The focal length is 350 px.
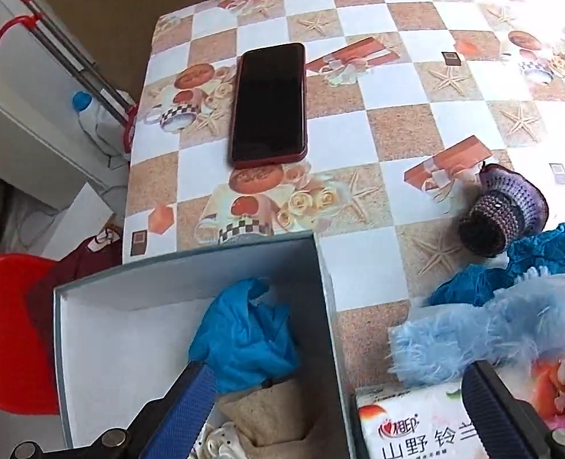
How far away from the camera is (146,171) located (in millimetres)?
359

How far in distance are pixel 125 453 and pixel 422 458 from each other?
179 millimetres

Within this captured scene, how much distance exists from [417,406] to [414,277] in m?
0.114

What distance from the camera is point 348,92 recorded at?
0.340m

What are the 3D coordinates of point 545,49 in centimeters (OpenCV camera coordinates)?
(32.9, -25.6, 31.8)

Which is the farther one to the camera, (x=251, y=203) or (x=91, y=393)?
(x=251, y=203)

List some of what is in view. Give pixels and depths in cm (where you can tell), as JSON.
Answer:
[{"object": "tissue pack", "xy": [421, 458], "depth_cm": 16.5}, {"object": "phone", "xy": [270, 103], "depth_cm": 34.2}, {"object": "blue cloth", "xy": [247, 333], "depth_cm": 21.7}, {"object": "red stool", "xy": [0, 333]}, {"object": "white open box", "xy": [120, 316], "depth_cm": 29.8}]

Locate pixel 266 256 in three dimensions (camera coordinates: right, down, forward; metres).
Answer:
(-0.010, 0.017, 0.218)

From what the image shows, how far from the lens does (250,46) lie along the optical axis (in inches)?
15.52

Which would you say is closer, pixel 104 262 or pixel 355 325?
pixel 355 325

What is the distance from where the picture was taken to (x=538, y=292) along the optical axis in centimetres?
16.2

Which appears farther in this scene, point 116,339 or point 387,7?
point 387,7

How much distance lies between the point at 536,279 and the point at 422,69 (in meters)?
0.265

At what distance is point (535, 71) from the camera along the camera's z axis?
1.017 ft

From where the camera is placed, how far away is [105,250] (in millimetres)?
623

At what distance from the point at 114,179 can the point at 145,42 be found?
1.608ft

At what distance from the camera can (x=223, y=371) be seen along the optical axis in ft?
0.677

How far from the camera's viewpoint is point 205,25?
1.398 feet
